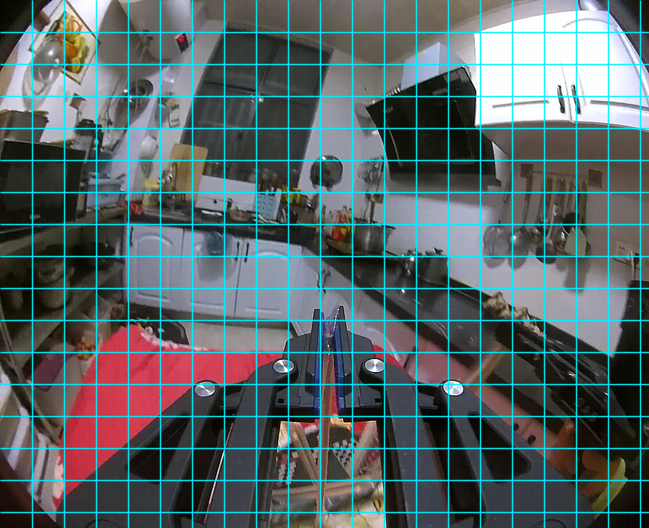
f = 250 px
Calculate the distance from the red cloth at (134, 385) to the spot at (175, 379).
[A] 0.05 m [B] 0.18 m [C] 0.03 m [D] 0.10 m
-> D
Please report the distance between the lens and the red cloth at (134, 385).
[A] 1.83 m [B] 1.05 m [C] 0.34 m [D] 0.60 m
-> C
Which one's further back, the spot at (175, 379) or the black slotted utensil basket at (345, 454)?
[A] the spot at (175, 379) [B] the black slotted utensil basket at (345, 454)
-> A
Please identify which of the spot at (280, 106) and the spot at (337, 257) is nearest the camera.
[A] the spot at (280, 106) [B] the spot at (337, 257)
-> B
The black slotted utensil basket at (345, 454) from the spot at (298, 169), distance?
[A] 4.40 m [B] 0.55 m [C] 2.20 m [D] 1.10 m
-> C
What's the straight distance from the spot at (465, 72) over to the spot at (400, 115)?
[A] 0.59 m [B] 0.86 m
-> A
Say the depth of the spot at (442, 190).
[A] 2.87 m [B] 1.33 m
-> B
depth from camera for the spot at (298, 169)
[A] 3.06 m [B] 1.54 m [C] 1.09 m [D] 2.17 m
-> D
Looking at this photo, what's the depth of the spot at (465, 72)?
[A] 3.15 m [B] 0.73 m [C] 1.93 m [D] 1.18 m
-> B
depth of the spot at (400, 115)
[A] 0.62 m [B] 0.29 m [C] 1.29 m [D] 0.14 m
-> C
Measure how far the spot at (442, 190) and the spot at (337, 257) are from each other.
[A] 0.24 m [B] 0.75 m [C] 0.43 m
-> B
